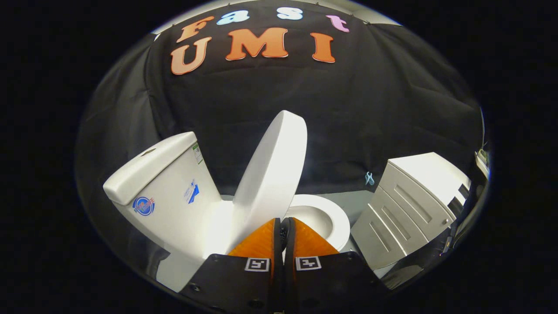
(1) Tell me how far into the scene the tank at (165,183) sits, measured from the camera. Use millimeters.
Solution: 252
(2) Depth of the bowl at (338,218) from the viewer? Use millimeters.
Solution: 453
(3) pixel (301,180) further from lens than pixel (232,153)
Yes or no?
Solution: yes
